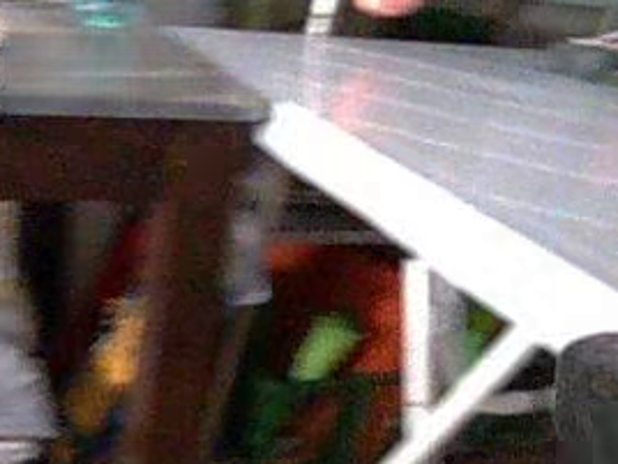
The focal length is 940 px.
Prompt: How far apart, point to point, are the surface at (344, 192) and the surface at (167, 317)? [centimeters] Round it.
Response: 24 cm

Prompt: How far apart, point to point, are the surface at (492, 248) and the surface at (529, 250)? [centimeters] Round it.
Response: 3 cm

Prompt: How far apart, point to point, are the surface at (275, 151) and the surface at (51, 31)? [centimeters] Round it.
Response: 27 cm

Prompt: which one is more distant the surface at (51, 31) or the surface at (349, 21)
Response: the surface at (349, 21)

Prompt: In terms of distance to the camera, which is greater: the surface at (344, 192) or the surface at (167, 317)?
Response: the surface at (167, 317)

